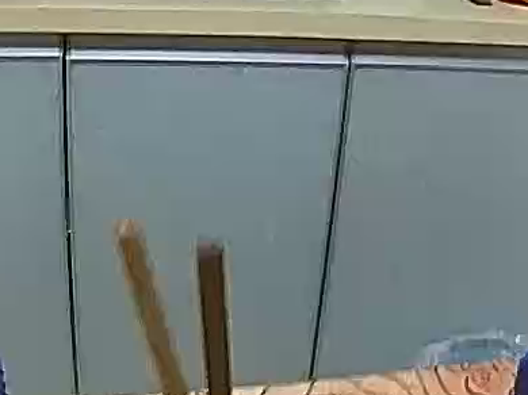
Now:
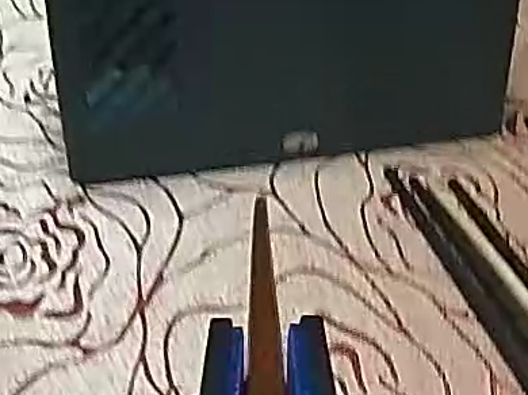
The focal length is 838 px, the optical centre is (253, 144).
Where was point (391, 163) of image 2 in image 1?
out of view
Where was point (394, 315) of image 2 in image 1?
out of view
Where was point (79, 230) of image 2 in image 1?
out of view
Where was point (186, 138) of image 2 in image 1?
out of view
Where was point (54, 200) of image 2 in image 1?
out of view
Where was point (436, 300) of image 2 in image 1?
out of view
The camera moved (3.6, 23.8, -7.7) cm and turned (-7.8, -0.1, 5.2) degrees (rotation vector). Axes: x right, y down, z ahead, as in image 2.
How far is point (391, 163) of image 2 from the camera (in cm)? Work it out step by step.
Same point in image 1: out of view, so can't triangulate
Depth by eye ≈ 38.4 cm
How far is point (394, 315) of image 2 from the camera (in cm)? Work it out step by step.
Same point in image 1: out of view, so can't triangulate
Depth by eye ≈ 29.7 cm
